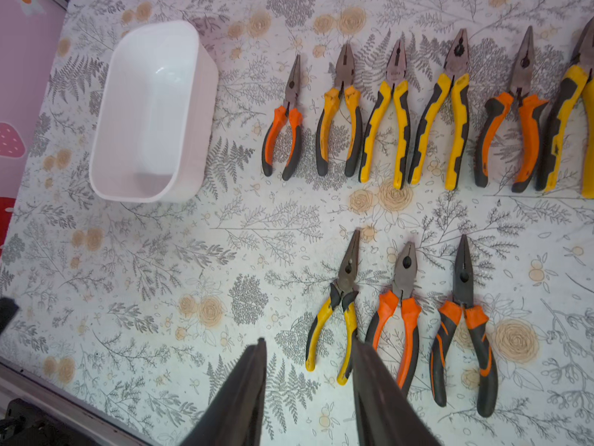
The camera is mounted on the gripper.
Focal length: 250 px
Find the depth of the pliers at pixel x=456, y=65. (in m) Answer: Approx. 0.280 m.
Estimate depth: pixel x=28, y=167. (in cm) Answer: Approx. 54.2 cm.
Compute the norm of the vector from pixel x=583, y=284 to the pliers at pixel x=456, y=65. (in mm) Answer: Approx. 250 mm.
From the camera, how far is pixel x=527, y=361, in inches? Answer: Approx. 9.5 in.
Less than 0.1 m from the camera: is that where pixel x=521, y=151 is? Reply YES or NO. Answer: NO.
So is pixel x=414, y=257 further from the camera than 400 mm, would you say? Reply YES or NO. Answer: NO.
